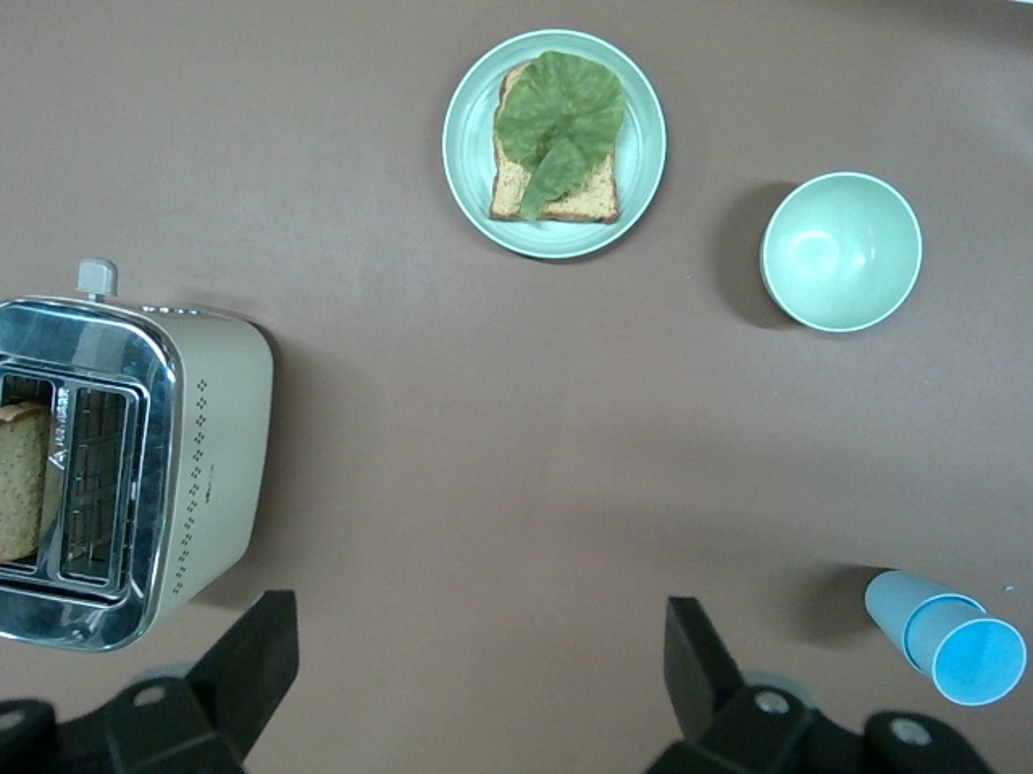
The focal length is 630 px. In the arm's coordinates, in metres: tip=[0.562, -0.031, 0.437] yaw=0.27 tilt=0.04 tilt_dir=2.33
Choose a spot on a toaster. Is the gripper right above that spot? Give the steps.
Toaster: pixel (155, 394)
Where the gripper would land: (519, 432)
Offset right in the image ≈ -0.245 m
Offset up in the image ≈ 0.052 m
Image right, in the arm's axes = (cos(yaw), sin(yaw)) = (cos(0.27), sin(0.27)) = (0.964, 0.267)
Image up, in the arm's axes = (-sin(yaw), cos(yaw)) = (-0.267, 0.964)
Move = offset right × image right + offset up × image up = -0.245 × (0.964, 0.267) + 0.052 × (-0.267, 0.964) = (-0.250, -0.015) m
Target = tip + move = (0.562, -0.031) + (-0.250, -0.015) = (0.312, -0.046) m
Length of the move = √((-0.250)² + (-0.015)²) = 0.250 m
Lined up (within 0.02 m)? 0.250 ≥ 0.02, so no
